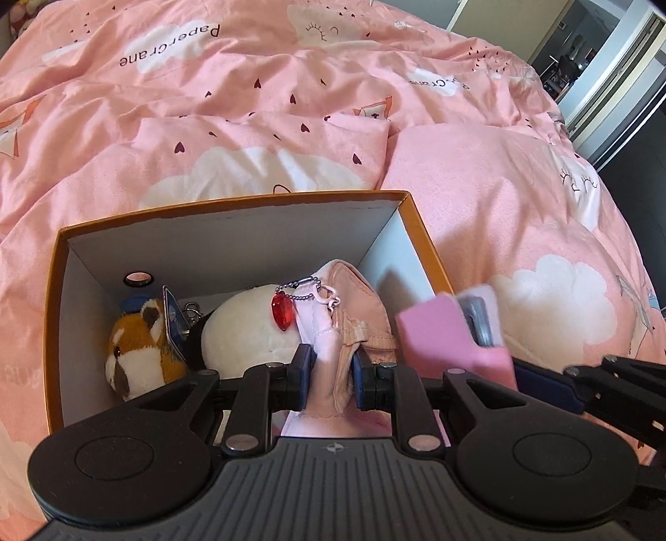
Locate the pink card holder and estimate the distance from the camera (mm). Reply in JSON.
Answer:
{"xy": [450, 333], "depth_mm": 135}

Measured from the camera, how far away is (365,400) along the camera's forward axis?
0.336ft

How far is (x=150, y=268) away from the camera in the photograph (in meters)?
0.179

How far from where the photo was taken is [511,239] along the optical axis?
0.250m

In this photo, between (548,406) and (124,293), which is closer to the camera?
(548,406)

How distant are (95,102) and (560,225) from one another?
0.571 meters

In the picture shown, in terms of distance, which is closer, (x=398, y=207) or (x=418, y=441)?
(x=418, y=441)

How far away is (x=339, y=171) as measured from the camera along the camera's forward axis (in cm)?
31.3

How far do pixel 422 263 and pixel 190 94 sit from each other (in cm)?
36.7

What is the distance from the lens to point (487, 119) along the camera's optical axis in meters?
0.495

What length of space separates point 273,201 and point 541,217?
0.279m

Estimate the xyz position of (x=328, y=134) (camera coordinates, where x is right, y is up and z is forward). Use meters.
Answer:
(-0.005, 0.165, 0.332)

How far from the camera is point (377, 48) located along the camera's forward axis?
0.557 meters

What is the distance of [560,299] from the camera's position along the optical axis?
215 mm

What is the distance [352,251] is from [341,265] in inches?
2.63

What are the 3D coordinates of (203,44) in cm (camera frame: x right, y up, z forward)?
(-19.1, 34.7, 33.3)

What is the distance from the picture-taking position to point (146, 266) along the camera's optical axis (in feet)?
0.580

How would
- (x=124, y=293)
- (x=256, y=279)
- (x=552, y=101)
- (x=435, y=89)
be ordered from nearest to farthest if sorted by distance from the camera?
(x=124, y=293), (x=256, y=279), (x=435, y=89), (x=552, y=101)
